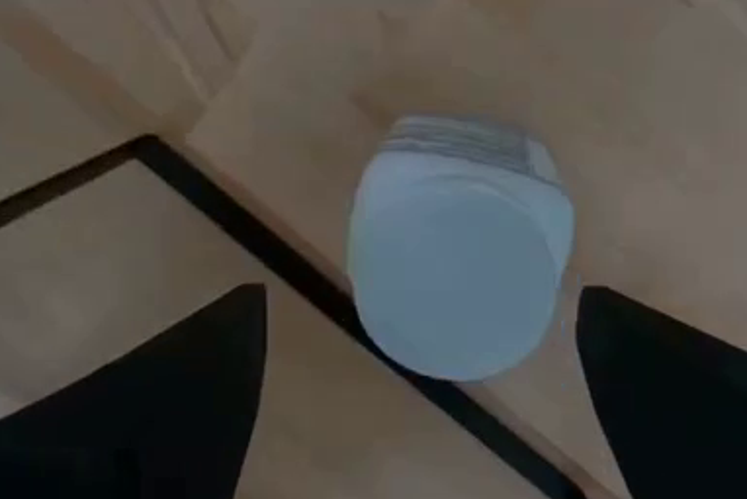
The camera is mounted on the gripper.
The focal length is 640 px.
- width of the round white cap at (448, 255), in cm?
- 4.0 centimeters
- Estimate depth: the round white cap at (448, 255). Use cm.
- 12.9 centimeters
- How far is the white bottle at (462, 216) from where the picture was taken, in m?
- 0.127 meters
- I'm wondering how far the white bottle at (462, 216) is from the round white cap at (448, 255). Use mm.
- 9 millimeters
